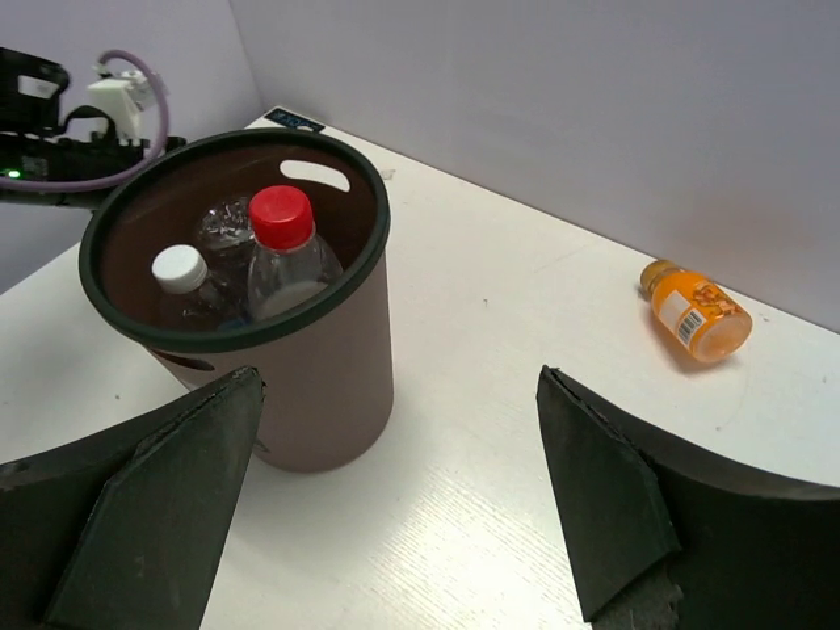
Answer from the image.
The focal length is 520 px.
is the orange bottle left or right of the red cap at pixel (278, 209) in this picture?
[A] right
[B] left
Answer:
A
From where the camera sits, is the bin at pixel (322, 355) farther or closer than the orange bottle?
[A] closer
[B] farther
Answer:
A
quick one: does the orange bottle move right or left to get to the bin at pixel (322, 355)?
[A] left
[B] right
Answer:
A
Up or down in the image: which way must the orange bottle move to reach the red cap at pixel (278, 209)?
[A] up
[B] down
Answer:
A
To bring the red cap at pixel (278, 209) over to the bin at pixel (322, 355), does the robot need to move it down or up in the image?
[A] down
[B] up
Answer:
A
Taking the orange bottle as the reference, is the red cap at pixel (278, 209) farther or closer from the camera's point of view?
[A] closer
[B] farther
Answer:
A
